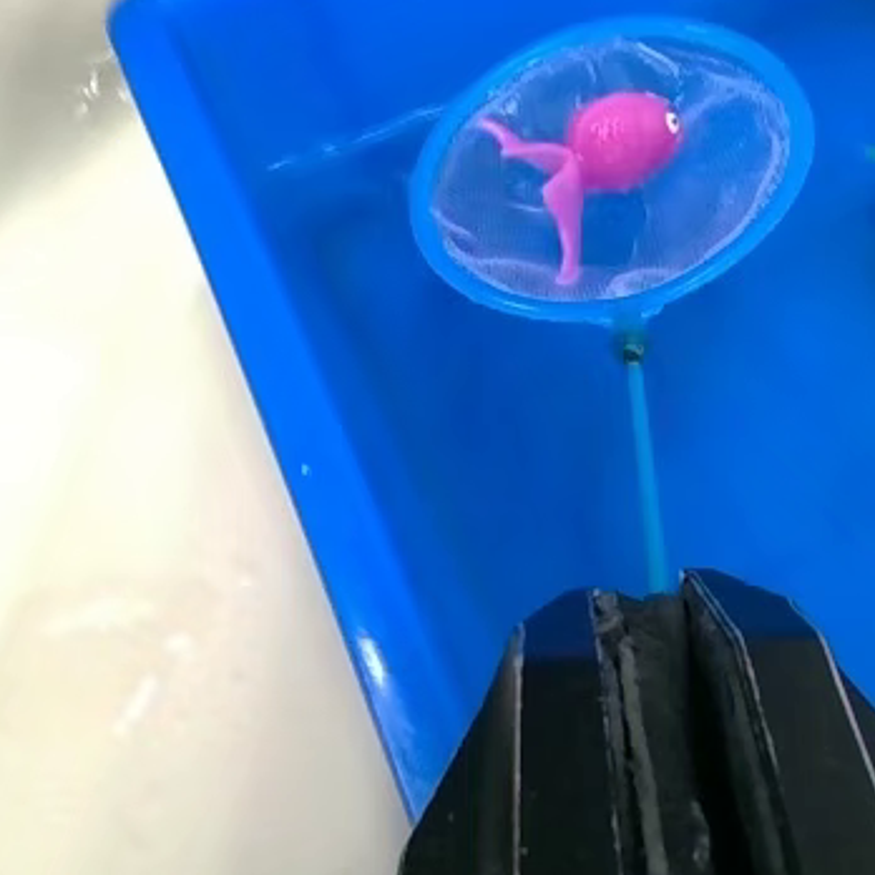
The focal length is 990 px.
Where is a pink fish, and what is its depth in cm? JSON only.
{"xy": [624, 137], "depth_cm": 18.3}
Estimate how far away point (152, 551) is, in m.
0.22
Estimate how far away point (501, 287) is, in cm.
16.4
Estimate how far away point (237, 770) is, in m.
0.20
